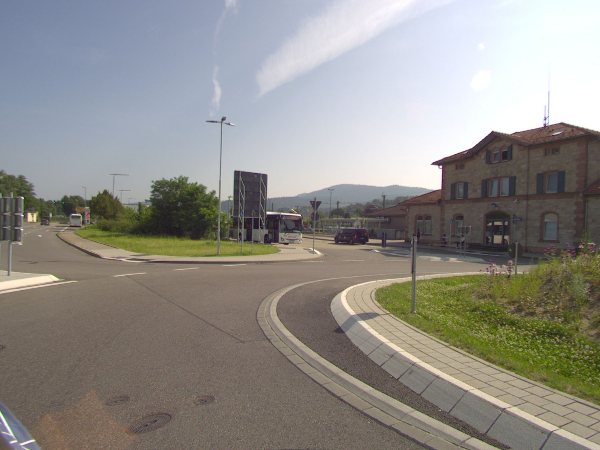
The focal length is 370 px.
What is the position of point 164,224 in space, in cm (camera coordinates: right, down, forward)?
(-1526, -9, 4166)

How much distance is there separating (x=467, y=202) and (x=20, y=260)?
35.8 metres

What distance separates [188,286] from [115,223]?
1850 inches

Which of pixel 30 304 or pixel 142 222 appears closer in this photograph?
pixel 30 304

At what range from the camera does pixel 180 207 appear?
3947 cm

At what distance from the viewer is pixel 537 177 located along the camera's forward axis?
30.3m

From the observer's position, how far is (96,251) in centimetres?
2658

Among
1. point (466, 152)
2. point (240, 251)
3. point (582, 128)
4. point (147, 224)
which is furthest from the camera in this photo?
point (147, 224)

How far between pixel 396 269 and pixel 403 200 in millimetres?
28581

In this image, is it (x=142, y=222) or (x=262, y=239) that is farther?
(x=142, y=222)

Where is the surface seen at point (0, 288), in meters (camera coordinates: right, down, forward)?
(-7.90, 1.62, 9.73)

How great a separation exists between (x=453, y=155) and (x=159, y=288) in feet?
115

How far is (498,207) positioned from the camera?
3346 centimetres

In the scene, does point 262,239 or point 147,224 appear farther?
point 147,224

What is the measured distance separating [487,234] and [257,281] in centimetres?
2876

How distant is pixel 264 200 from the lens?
99.4 feet

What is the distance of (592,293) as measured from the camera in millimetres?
5899

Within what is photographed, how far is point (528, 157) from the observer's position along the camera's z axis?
31.1 m

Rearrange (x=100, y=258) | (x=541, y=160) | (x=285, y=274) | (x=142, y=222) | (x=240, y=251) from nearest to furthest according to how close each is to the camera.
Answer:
(x=285, y=274) < (x=100, y=258) < (x=240, y=251) < (x=541, y=160) < (x=142, y=222)

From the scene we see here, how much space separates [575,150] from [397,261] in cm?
1682

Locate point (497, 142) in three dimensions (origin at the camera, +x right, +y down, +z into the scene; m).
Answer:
(17.66, -7.15, 33.70)

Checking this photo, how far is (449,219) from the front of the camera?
110 feet

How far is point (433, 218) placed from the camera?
41.3 meters
